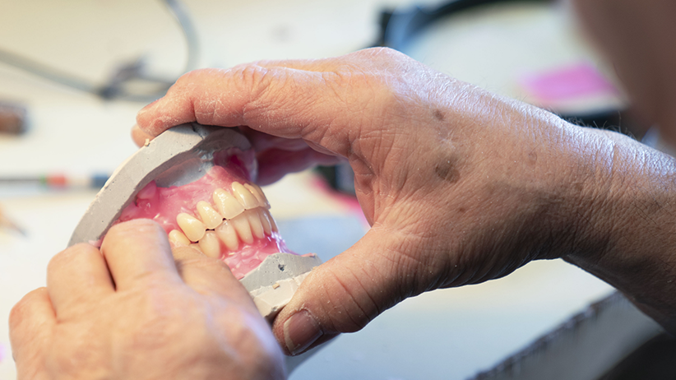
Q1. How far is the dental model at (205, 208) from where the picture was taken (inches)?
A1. 9.7 inches

